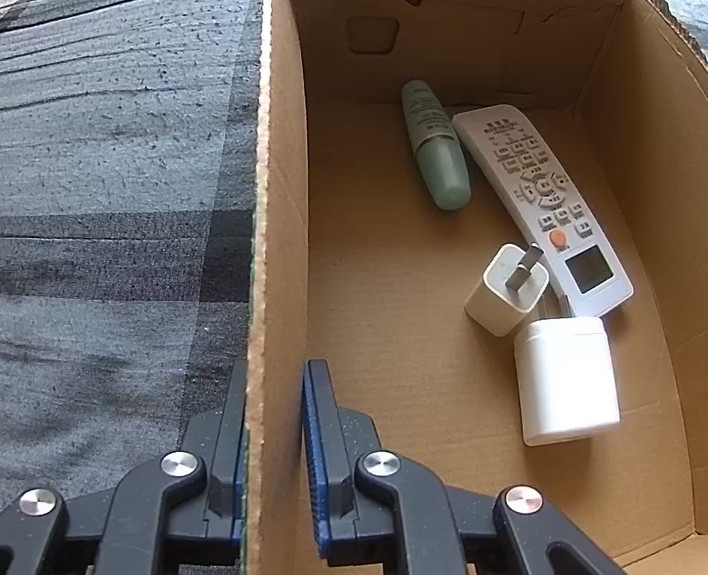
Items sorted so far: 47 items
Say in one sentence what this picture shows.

A gripper holds the side of a cardboard box containing a remote control, a green tube and two white plug adapters.

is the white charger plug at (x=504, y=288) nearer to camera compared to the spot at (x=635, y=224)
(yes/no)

Yes

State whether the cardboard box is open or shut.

Open

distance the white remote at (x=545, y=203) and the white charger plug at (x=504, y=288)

It's about 6.6 centimeters.

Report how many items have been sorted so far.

47 items

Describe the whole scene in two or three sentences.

A cardboard box sits beside dark grey checked fabric, with a few small items lying inside it. Black gripper jaws with blue inner pads straddle the box's near side wall, one jaw inside and one outside.

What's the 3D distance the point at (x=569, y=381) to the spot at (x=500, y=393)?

About 3.4 centimeters, straight-line.

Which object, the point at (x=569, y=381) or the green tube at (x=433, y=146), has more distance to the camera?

The farther one is the green tube.

